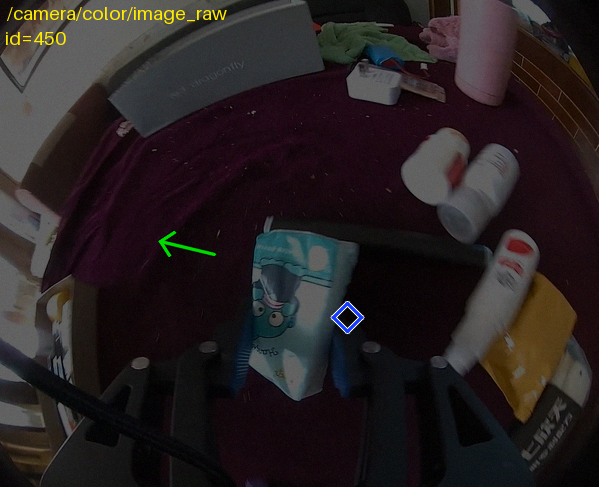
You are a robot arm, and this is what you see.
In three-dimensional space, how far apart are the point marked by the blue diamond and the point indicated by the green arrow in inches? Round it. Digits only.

7

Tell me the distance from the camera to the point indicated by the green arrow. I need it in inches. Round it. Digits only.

7

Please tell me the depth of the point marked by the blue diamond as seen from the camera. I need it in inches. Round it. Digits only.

5

